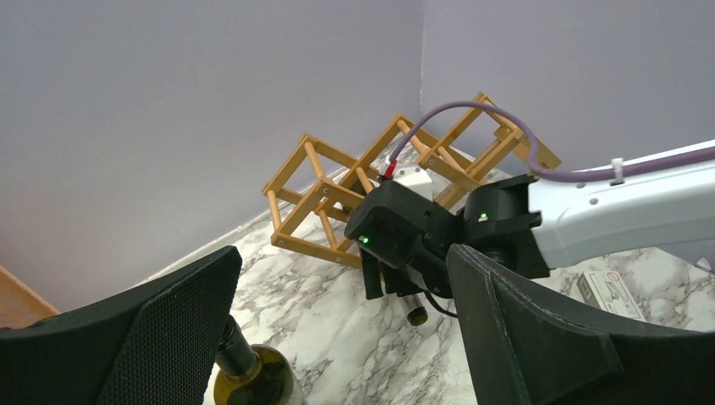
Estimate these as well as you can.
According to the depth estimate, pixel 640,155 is 25.2 inches from the camera.
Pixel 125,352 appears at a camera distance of 3.0 inches.
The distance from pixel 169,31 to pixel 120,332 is 22.2 inches.
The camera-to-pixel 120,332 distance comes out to 2.9 inches.
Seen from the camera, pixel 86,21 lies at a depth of 17.6 inches.
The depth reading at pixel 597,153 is 27.5 inches.
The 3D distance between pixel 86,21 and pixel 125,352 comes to 21.2 inches.
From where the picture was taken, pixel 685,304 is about 22.3 inches away.
